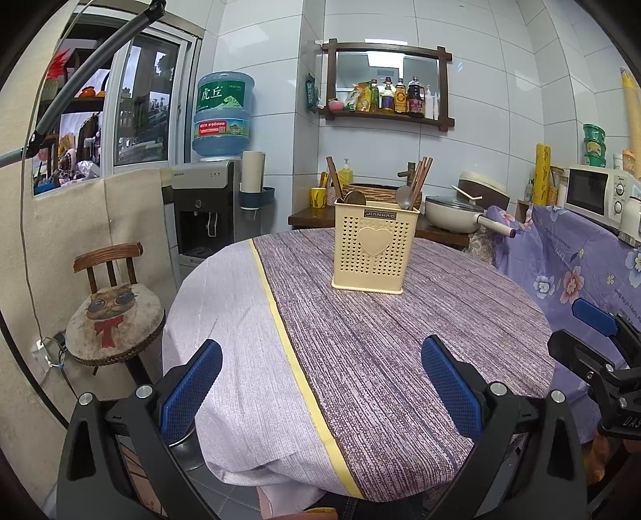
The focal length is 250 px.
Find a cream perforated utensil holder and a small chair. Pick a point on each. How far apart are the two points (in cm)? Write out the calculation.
Cream perforated utensil holder: pixel (372, 248), depth: about 40.7 cm
Small chair: pixel (116, 308), depth: about 48.0 cm
Difference across the image: about 64.9 cm
Depth difference = 48.0 - 40.7 = 7.3 cm
Total distance = sqrt(difference across the image^2 + depth difference^2) = sqrt(64.9^2 + 7.3^2) = 65.3 cm
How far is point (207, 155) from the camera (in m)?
0.89
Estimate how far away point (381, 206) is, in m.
0.44
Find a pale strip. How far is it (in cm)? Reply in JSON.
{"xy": [224, 320], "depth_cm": 33.5}
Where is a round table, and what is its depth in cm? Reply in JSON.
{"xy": [400, 352], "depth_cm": 29.1}
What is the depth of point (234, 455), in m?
0.15
